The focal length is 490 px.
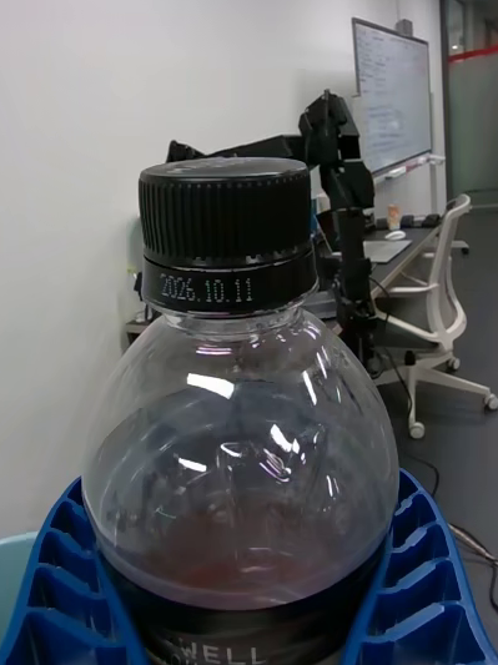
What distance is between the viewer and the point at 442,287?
2001 mm

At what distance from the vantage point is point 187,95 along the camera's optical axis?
6.612ft

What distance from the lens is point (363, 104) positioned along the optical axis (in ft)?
9.422

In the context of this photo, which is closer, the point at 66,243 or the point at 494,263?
the point at 66,243

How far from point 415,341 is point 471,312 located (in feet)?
4.515

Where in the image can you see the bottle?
(241,459)

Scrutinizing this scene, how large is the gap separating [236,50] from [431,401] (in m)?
1.903

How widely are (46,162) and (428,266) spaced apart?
1.764 m

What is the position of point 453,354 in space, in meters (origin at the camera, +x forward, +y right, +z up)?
(2.700, 1.119, -0.121)

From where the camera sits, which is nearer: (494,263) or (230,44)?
(230,44)

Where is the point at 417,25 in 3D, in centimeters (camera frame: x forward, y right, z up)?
(468.2, 166.3, 303.0)

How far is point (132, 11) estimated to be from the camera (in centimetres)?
174.2

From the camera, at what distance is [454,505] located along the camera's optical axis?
1672 mm

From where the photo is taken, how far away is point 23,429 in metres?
1.503

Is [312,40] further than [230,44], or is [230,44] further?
[312,40]

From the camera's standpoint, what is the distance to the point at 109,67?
167.4 cm

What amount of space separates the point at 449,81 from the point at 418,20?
1.275 meters

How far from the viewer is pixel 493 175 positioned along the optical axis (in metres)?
5.826
